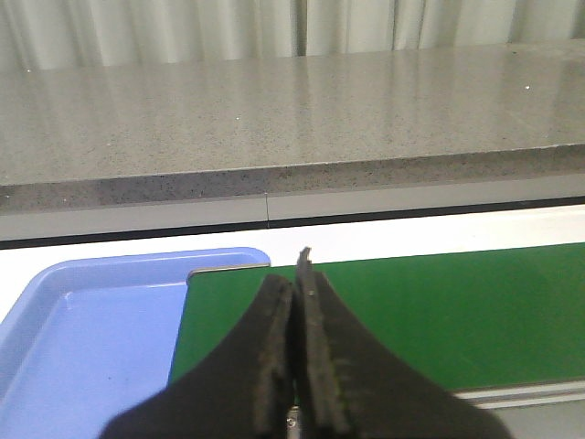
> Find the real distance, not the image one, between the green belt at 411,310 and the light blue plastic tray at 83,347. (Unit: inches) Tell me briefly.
Somewhere around 12.5 inches.
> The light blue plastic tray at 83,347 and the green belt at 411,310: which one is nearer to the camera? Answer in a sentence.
The green belt is nearer the lens.
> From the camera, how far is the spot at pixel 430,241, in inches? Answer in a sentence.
I'd estimate 22.6 inches.
